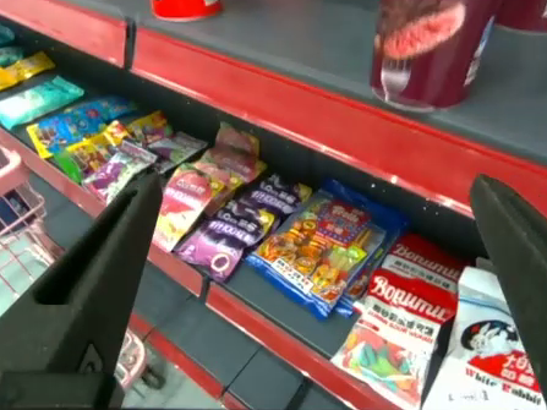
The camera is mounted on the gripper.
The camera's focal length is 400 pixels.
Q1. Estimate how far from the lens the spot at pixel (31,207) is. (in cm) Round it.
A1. 61 cm

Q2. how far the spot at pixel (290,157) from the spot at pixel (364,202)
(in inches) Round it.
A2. 7 in

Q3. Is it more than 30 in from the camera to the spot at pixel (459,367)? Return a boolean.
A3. false

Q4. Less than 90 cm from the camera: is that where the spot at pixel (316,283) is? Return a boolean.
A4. true

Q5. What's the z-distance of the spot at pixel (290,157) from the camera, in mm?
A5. 802 mm

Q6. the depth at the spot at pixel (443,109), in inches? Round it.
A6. 10 in

